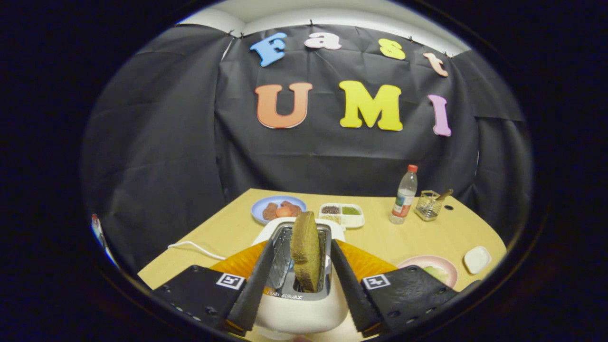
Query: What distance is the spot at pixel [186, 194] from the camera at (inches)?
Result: Close to 22.3 inches.
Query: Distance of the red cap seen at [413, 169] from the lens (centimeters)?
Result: Somewhere near 40.4 centimeters.
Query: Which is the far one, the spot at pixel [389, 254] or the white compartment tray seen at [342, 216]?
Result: Looks like the white compartment tray seen at [342, 216].
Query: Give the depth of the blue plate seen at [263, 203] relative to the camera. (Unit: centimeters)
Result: Its depth is about 59.1 centimeters.
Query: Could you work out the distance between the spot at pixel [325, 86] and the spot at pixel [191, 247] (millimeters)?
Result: ~995 millimeters
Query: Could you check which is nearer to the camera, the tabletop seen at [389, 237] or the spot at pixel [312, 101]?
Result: The nearer one is the tabletop seen at [389, 237].
